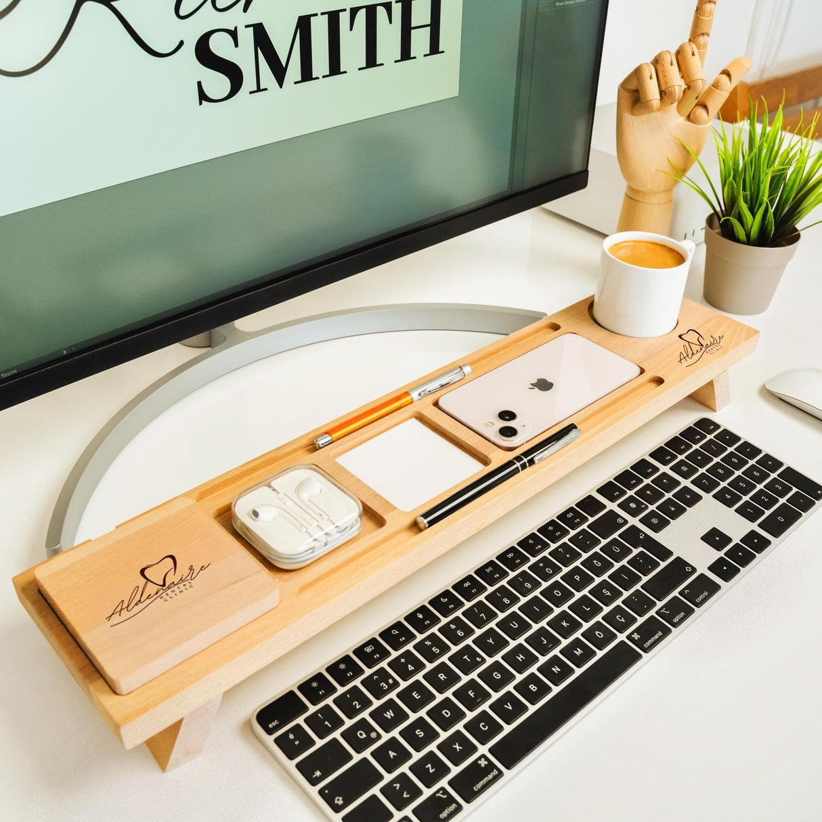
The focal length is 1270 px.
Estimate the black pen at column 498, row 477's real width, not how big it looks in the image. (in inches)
about 0.4 inches
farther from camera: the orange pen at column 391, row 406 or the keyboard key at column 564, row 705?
the orange pen
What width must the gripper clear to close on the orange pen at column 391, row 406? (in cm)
about 0.9 centimeters
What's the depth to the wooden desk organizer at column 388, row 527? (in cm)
about 79.4 centimeters
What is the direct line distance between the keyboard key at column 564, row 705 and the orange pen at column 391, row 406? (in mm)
about 245 millimeters
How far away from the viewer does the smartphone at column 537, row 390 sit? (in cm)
about 91.0 centimeters
